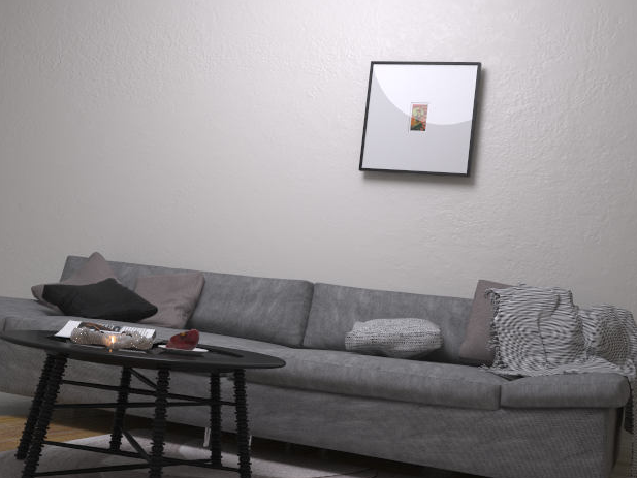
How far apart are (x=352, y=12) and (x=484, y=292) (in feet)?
5.78

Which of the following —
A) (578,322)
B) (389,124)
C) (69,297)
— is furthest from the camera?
(389,124)

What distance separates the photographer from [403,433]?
11.0 feet

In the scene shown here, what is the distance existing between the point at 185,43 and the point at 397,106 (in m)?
1.38

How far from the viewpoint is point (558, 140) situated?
4416mm

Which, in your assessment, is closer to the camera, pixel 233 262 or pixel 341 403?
pixel 341 403

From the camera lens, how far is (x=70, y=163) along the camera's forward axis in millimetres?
5439

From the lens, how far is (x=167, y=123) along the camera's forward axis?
5.22 metres

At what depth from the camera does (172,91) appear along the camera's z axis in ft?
17.2

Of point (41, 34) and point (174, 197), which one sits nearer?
point (174, 197)

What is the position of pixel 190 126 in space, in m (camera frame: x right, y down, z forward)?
(-0.72, -0.64, 5.17)

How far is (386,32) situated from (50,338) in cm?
257

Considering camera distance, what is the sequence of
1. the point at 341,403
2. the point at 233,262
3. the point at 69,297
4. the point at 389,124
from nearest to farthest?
the point at 341,403 → the point at 69,297 → the point at 389,124 → the point at 233,262

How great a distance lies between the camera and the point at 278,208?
4918 mm

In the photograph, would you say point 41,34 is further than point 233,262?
Yes

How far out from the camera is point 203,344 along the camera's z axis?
12.3ft

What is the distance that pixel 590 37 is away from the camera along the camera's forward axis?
14.5ft

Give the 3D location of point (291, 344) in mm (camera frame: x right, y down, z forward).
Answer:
(-129, 507, 4407)

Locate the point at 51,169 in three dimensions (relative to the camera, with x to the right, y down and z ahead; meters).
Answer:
(-1.60, -0.41, 5.49)

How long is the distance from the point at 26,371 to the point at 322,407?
4.56 feet

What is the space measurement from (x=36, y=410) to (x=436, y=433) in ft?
4.60

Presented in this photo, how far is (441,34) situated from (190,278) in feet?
5.85

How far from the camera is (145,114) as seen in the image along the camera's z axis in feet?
17.3
